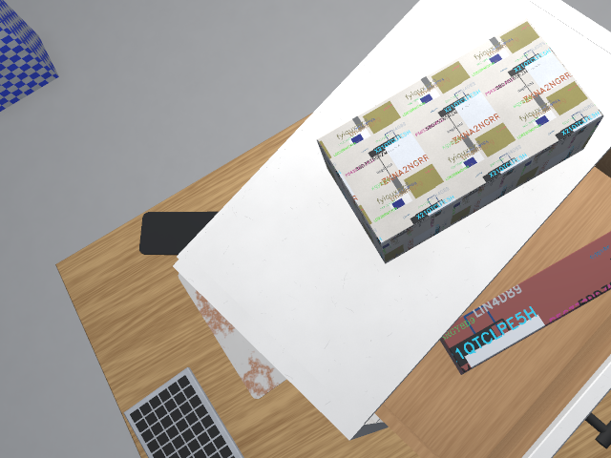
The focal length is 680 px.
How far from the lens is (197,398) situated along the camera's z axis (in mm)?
1108

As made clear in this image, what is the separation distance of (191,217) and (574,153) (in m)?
0.801

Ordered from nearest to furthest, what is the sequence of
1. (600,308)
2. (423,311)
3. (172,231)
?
1. (423,311)
2. (600,308)
3. (172,231)

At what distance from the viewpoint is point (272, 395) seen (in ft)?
3.631

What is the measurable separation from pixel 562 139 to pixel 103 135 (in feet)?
6.267

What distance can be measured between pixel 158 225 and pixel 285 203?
0.708 m

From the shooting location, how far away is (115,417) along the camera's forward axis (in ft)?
6.300

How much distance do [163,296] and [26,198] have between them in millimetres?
1179

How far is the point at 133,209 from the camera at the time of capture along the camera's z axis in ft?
6.830

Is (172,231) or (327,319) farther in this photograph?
(172,231)

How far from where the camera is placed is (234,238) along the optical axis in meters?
0.540

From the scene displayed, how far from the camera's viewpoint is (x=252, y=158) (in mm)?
1223

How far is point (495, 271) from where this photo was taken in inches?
19.72

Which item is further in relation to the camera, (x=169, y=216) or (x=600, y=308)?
(x=169, y=216)

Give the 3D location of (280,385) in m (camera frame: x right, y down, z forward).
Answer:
(-0.041, 0.254, 1.109)

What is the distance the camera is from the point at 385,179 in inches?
18.44

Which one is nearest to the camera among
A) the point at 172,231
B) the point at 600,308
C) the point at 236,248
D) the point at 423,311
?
the point at 423,311

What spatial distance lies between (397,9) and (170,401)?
4.865 feet

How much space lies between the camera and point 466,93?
47.6 cm

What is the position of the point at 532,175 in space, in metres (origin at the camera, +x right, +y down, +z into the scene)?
(0.167, -0.040, 0.502)

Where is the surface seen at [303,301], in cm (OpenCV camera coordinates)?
(-0.2, 5.6, 51.8)

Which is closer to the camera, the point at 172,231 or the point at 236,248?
the point at 236,248

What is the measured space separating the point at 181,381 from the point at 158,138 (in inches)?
46.19
